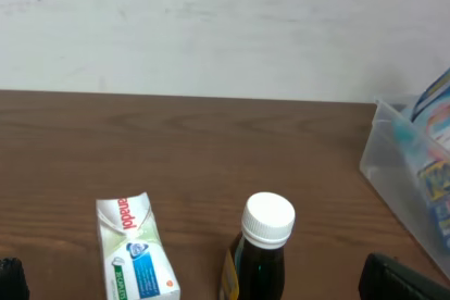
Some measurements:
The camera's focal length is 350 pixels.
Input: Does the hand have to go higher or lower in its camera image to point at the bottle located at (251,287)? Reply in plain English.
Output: I'd say down.
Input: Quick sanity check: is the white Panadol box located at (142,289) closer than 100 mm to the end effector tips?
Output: No.
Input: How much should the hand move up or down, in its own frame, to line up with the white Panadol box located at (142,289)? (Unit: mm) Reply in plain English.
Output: The gripper should go 126 mm down.
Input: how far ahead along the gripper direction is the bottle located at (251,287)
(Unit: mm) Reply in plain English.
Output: I'd say 89 mm.
